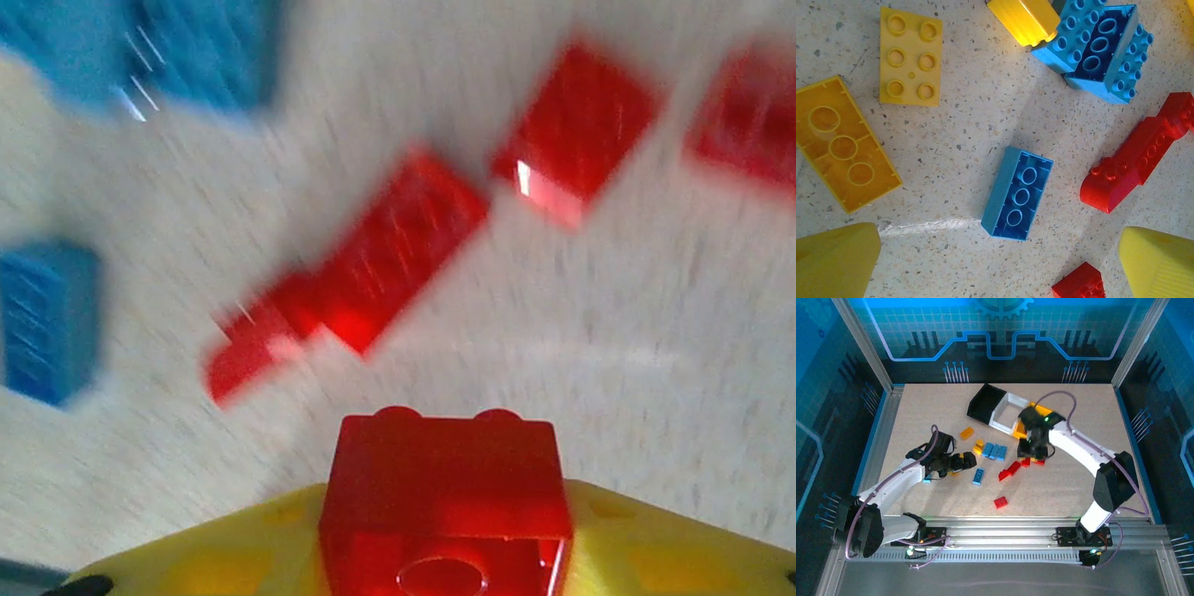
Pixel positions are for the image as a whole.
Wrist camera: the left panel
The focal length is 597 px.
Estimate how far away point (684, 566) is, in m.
0.069
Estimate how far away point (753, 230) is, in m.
0.175
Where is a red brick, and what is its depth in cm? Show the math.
Pixel: (443, 497)
Opposite edges: (320, 528), (570, 528)
Size in pixels = 570 - 320 = 250 px
Real size ≈ 3.1 cm
Depth = focal length * real size / size in pixels = 597 * 3.1 / 250 = 7.4 cm
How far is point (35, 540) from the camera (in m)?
0.317
